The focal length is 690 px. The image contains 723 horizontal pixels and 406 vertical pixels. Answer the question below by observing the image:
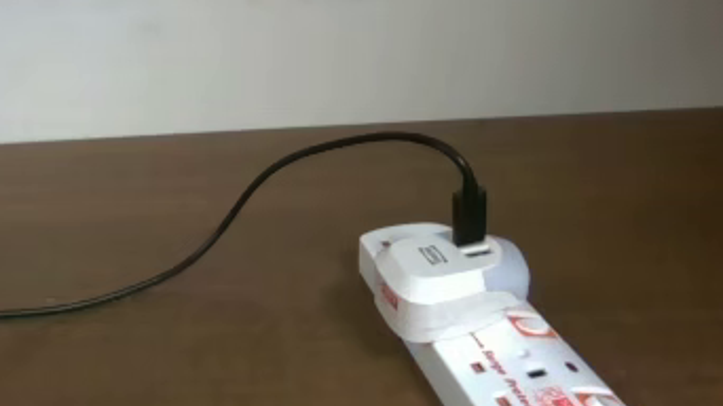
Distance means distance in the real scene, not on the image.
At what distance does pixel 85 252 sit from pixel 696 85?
0.54 m

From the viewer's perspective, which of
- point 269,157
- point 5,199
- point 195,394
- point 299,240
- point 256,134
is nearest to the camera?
point 195,394

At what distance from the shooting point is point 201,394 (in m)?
0.34

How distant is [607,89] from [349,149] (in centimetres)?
23.9

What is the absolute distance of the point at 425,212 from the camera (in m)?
0.50

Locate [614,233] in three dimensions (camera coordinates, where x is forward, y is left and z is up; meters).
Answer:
(0.482, -0.160, -0.020)

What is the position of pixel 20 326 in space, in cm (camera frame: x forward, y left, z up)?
(37.2, 19.8, -7.2)

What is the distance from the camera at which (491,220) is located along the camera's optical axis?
491 millimetres

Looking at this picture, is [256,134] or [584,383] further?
[256,134]

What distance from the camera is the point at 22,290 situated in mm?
402

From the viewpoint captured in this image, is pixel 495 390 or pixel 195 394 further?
pixel 195 394

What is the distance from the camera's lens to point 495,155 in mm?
583

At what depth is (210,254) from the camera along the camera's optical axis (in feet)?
1.46

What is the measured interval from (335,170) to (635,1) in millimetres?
288

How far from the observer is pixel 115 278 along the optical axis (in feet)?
1.37

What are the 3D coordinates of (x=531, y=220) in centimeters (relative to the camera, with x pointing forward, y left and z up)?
(49.3, -11.2, -1.2)

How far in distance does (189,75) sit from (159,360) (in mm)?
308

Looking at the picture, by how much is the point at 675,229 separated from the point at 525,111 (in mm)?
199

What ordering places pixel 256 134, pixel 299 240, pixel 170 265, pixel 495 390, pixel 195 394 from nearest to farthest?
1. pixel 495 390
2. pixel 195 394
3. pixel 170 265
4. pixel 299 240
5. pixel 256 134

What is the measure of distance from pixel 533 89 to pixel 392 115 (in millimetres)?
125

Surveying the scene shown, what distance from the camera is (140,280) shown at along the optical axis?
16.39 inches

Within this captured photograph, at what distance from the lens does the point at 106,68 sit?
0.57 metres

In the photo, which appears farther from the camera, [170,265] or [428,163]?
[428,163]
